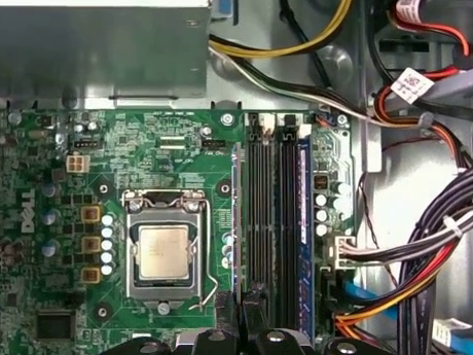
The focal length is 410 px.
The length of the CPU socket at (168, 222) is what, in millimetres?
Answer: Approximately 67 mm.
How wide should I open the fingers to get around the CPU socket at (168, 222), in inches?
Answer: Approximately 1.8 in.
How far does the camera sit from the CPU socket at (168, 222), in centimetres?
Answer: Approximately 24.8 cm.
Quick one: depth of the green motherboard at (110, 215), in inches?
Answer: Approximately 9.6 in.
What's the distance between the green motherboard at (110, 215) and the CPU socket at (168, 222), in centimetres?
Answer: Approximately 3.5 cm.
